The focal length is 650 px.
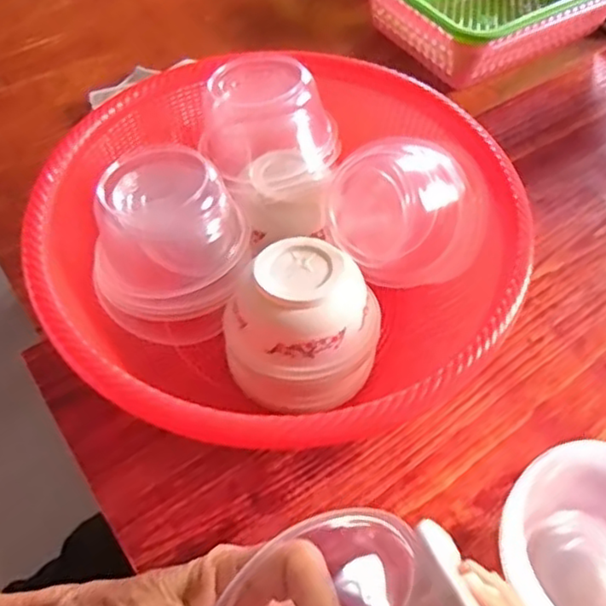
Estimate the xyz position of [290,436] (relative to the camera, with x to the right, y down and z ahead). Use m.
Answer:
(-0.007, 0.072, 0.369)

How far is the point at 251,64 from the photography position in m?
0.517

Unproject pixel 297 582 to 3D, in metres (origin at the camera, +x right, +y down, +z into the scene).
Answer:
(-0.002, 0.112, 0.280)

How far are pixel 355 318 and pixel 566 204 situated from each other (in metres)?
0.298

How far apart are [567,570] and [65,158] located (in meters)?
0.442

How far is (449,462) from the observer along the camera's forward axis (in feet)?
1.584

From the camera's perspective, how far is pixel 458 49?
0.677 m

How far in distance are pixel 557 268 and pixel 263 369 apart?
29.5cm

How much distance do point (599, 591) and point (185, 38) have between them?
0.702 meters

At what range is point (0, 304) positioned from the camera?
1141mm

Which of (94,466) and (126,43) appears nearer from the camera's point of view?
(94,466)

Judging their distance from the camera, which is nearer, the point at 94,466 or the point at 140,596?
the point at 140,596

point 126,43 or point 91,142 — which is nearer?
point 91,142

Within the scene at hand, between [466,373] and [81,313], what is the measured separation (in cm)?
28.1

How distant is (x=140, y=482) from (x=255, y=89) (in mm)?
313

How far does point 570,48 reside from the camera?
76.6 cm

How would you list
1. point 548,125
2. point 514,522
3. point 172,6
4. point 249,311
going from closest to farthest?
point 514,522
point 249,311
point 548,125
point 172,6

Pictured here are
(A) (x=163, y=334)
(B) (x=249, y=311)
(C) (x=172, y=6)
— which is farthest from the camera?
(C) (x=172, y=6)

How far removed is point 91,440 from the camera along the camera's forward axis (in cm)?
48.6

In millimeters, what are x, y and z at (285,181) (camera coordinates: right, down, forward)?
(-14, -97, 512)

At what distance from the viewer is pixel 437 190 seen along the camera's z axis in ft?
1.630

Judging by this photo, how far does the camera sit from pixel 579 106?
714 millimetres

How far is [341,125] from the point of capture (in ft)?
1.784
